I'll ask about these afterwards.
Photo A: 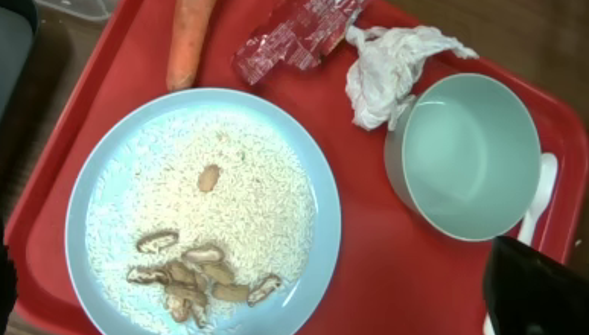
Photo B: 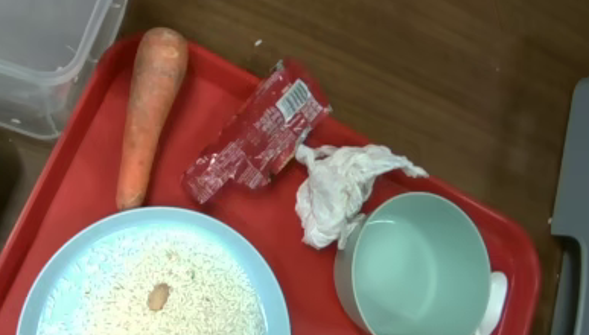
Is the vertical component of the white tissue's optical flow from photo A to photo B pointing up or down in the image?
down
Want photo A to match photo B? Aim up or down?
up
